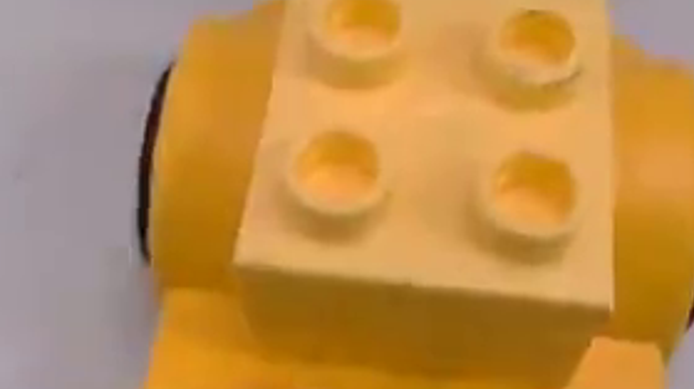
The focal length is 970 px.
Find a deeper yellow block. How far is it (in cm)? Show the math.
Location: (427, 206)
Edges: (256, 152), (612, 187)
Size in the image = sqrt((612 - 256)**2 + (187 - 152)**2) = 358 px
Physical size ~ 3.2 cm
Depth = focal length * physical size / size in the image = 970 * 3.2 / 358 = 8.7 cm
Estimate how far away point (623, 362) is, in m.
0.10
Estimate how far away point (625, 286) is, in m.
0.10
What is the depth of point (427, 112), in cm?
8.8
